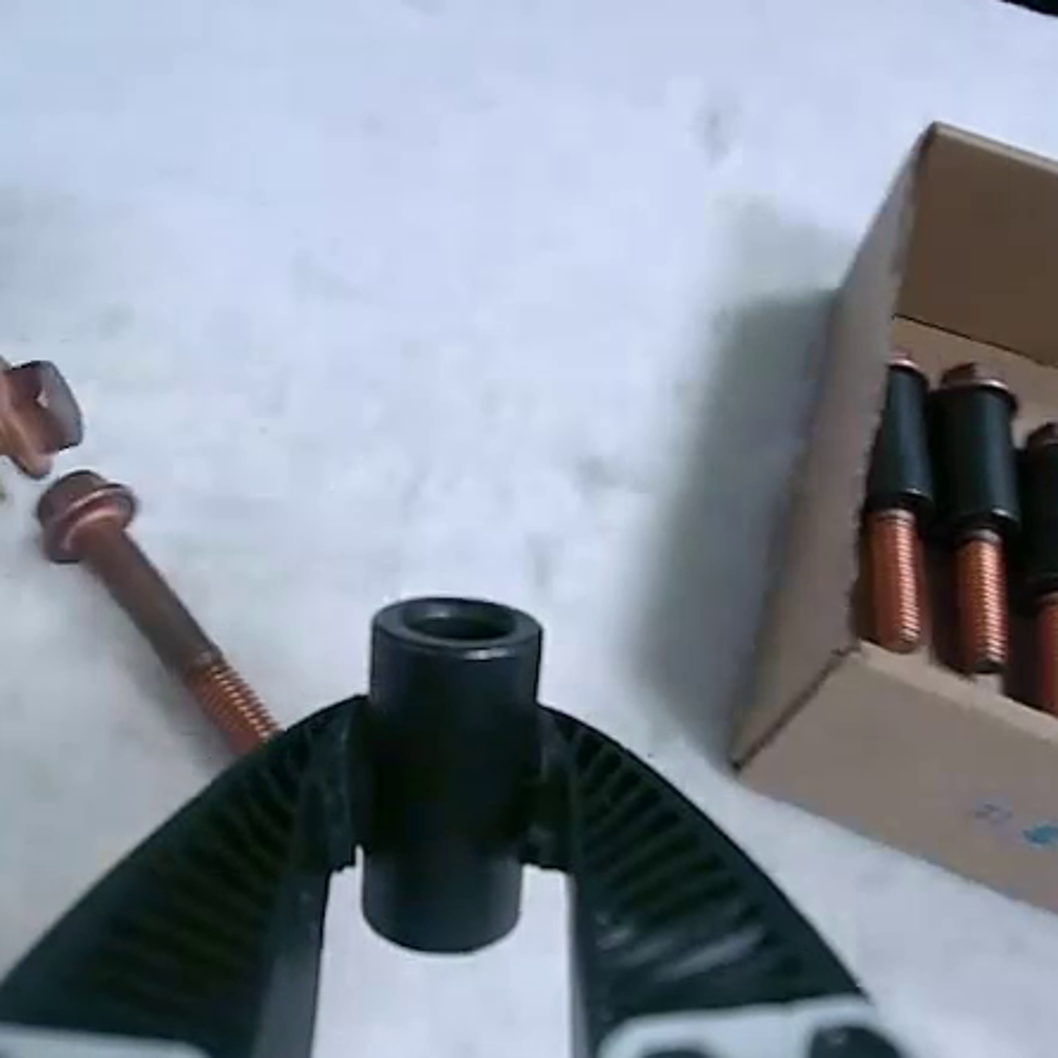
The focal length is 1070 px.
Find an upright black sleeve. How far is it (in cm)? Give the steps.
Location: (454, 712)
Edge pixels: (455, 598), (463, 951)
Apparent size = sqrt((463 - 455)**2 + (951 - 598)**2) = 353 px
True size ~ 4.2 cm
Depth = focal length * true size / apparent size = 1070 * 4.2 / 353 = 12.7 cm
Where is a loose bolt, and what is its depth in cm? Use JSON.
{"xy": [153, 598], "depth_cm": 19.9}
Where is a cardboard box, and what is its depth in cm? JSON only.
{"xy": [857, 712], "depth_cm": 17.0}
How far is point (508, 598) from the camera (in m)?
0.218
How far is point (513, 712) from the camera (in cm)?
12.0
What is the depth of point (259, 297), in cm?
25.3
